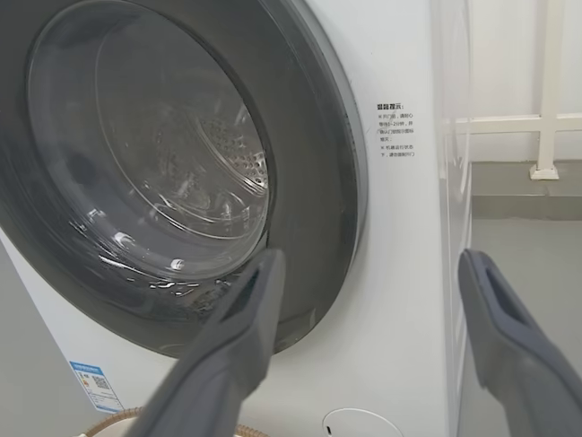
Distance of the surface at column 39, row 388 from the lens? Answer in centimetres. 85.4 centimetres
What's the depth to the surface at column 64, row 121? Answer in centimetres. 50.1 centimetres
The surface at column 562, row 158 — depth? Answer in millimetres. 1061 millimetres
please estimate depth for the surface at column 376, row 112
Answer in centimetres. 33.6 centimetres
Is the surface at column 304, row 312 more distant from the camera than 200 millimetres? yes
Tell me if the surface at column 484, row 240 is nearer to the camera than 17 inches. no
